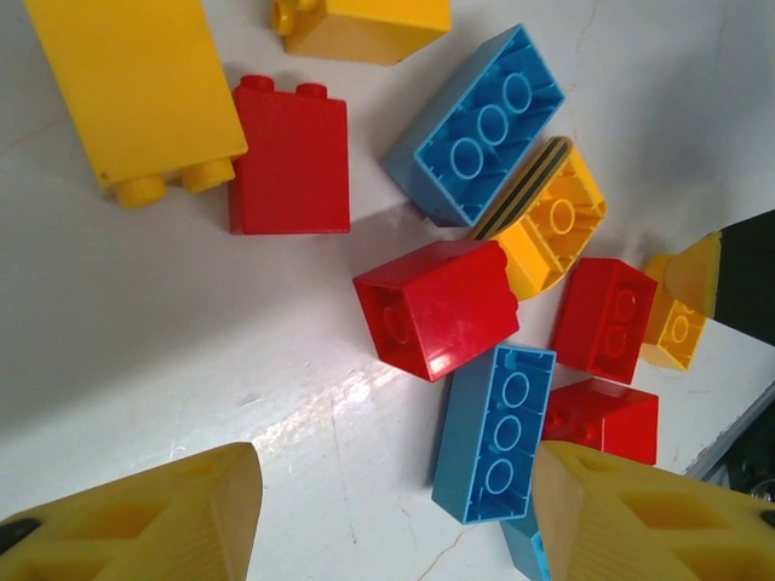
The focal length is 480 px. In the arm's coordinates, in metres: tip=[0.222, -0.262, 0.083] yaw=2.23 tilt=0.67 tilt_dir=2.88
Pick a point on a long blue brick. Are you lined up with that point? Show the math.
Long blue brick: pixel (494, 430)
Spot straight below the gripper: (283, 390)
Offset right in the image ≈ 0.068 m
Offset up in the image ≈ -0.020 m
Image right, in the arm's axes = (cos(yaw), sin(yaw)) = (cos(2.23), sin(2.23)) = (-0.612, 0.790)
Image up, in the arm's axes = (-sin(yaw), cos(yaw)) = (-0.790, -0.612)
Move = offset right × image right + offset up × image up = 0.068 × (-0.612, 0.790) + (-0.020) × (-0.790, -0.612) = (-0.026, 0.066) m
Target = tip + move = (0.222, -0.262) + (-0.026, 0.066) = (0.196, -0.196) m
Distance to move = √((-0.026)² + 0.066²) = 0.071 m
Lined up (within 0.02 m)? 0.071 ≥ 0.02, so no
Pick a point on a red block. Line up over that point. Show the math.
Red block: pixel (436, 305)
Spot straight below the gripper: (283, 390)
Offset right in the image ≈ 0.035 m
Offset up in the image ≈ 0.027 m
Image right, in the arm's axes = (cos(yaw), sin(yaw)) = (cos(2.23), sin(2.23)) = (-0.612, 0.790)
Image up, in the arm's axes = (-sin(yaw), cos(yaw)) = (-0.790, -0.612)
Move = offset right × image right + offset up × image up = 0.035 × (-0.612, 0.790) + 0.027 × (-0.790, -0.612) = (-0.043, 0.011) m
Target = tip + move = (0.222, -0.262) + (-0.043, 0.011) = (0.179, -0.251) m
Distance to move = √((-0.043)² + 0.011²) = 0.044 m
Lined up to begin with (within 0.02 m)? 0.044 ≥ 0.02, so no
